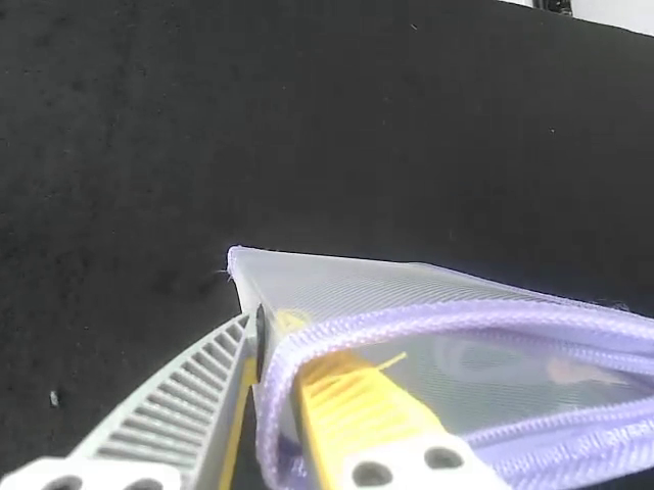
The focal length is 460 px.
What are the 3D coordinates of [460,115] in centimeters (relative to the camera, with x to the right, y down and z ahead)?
(9.8, -9.7, 34.2)

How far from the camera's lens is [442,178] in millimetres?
328

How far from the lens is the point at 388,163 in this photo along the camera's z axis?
32.8 centimetres

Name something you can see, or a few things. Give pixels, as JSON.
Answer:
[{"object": "pouch wall", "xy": [429, 296]}]

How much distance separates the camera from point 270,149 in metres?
0.324

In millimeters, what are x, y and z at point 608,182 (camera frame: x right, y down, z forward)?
(204, -47, 336)

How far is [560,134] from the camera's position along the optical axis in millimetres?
344

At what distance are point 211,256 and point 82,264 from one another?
0.259ft

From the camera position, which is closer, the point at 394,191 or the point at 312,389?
the point at 312,389

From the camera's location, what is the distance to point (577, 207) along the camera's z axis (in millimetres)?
329

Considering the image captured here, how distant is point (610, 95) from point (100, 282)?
0.390 metres

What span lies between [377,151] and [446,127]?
55mm

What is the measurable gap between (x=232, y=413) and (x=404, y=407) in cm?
3.9

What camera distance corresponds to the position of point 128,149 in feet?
1.033

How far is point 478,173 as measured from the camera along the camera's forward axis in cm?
33.1

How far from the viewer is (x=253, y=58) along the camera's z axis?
340 millimetres

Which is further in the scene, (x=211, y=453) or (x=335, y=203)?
(x=335, y=203)
